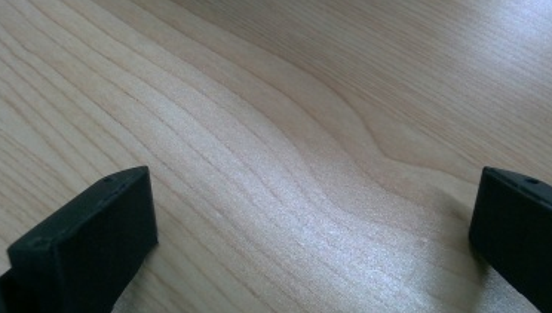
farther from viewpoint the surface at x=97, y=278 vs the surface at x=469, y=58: The surface at x=469, y=58
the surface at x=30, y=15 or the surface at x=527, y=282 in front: The surface at x=527, y=282
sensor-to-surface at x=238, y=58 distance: 13.1 centimeters
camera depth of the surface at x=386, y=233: 10.0 centimeters
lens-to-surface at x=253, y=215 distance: 10.3 centimeters
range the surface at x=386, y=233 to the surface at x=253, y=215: 4.2 centimeters
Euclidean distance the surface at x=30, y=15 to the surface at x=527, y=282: 20.0 centimeters
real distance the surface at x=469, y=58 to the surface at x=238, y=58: 9.4 centimeters
